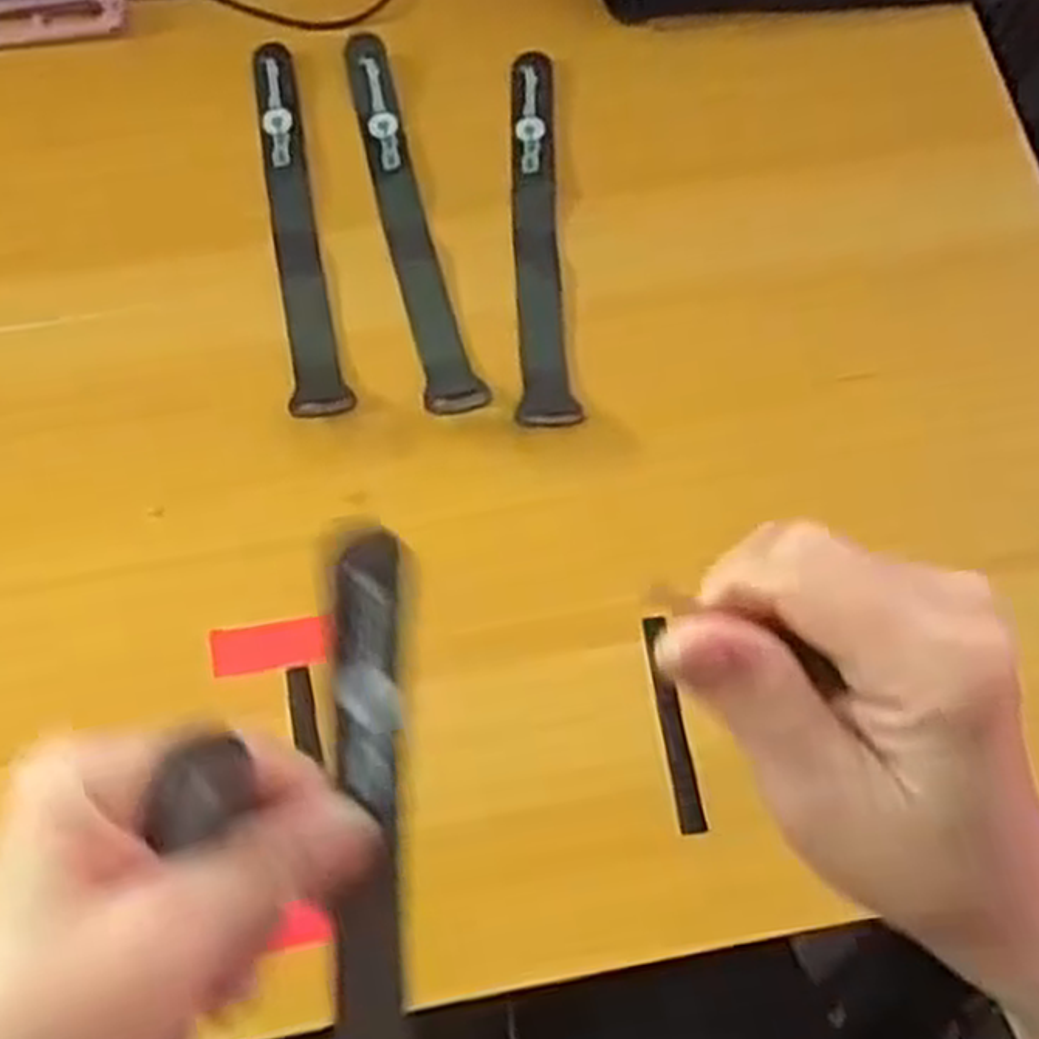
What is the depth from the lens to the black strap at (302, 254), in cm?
52.3
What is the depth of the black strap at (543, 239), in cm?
52.3
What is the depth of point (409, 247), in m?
0.519
